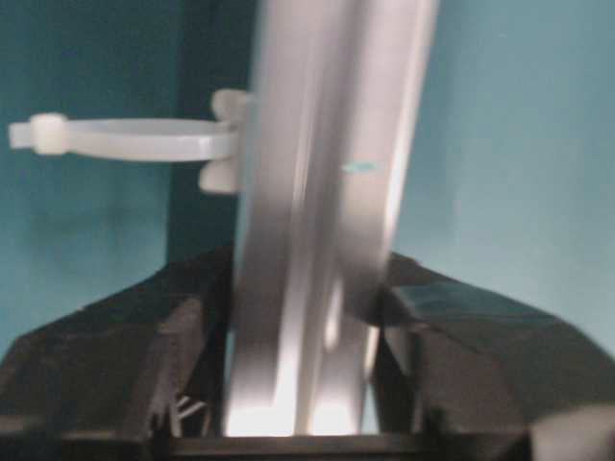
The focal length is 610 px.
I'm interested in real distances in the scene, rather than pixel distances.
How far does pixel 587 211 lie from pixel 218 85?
10.9 centimetres

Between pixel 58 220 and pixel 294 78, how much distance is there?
0.09 m

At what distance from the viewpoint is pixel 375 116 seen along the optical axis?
113 mm

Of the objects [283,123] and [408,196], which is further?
[408,196]

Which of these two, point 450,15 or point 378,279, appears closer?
point 378,279

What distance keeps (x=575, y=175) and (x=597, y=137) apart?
12 millimetres

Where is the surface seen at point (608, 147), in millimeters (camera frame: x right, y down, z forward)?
(86, -22, 168)

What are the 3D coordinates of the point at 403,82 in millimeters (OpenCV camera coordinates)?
(20, -27, 112)

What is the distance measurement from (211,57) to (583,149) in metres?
0.10

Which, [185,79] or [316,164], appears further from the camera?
[185,79]

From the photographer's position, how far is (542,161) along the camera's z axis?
0.17 m

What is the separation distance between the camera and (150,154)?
0.448 ft

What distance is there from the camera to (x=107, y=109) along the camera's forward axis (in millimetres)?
164

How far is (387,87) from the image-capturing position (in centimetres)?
11.2

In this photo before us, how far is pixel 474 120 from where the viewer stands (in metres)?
0.17

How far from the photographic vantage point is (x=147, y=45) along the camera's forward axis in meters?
0.16

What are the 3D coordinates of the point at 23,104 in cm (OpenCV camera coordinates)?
(-7.3, -3.3, 16.3)

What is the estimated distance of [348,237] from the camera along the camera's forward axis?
11.6 centimetres

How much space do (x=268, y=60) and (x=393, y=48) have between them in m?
0.02

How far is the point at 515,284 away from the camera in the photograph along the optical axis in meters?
0.18
